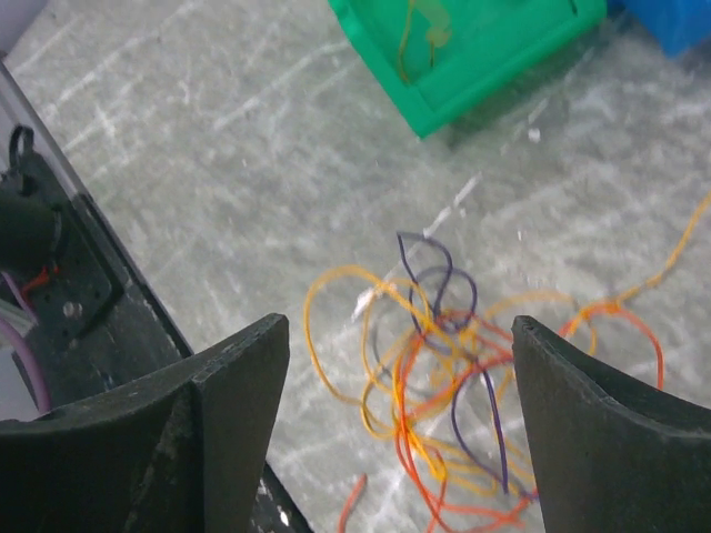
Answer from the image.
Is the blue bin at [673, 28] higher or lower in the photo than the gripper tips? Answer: Higher
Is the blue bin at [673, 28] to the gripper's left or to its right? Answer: Right
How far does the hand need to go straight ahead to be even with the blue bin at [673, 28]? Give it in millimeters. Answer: 145 millimeters
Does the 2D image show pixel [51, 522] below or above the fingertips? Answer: Below
